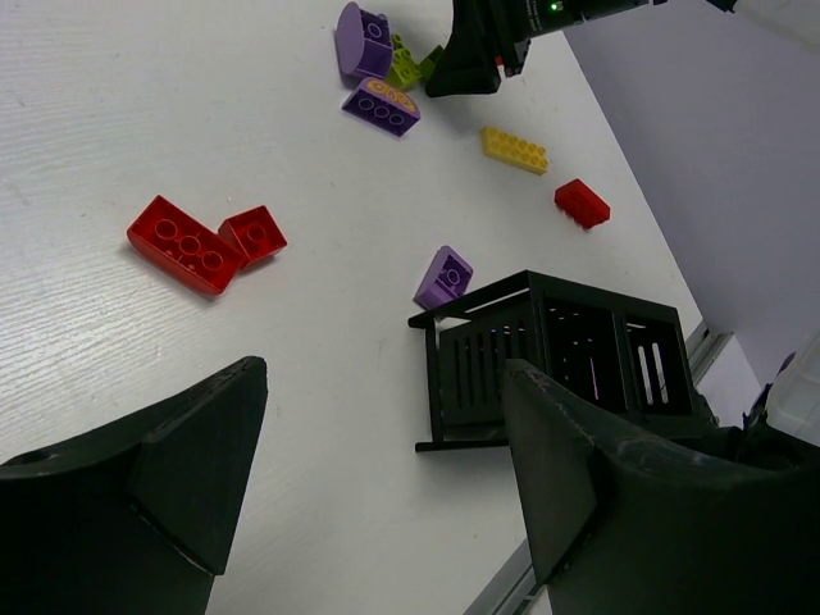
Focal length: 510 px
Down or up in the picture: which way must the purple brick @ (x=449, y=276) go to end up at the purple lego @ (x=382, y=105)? up
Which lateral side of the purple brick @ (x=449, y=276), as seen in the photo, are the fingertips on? left
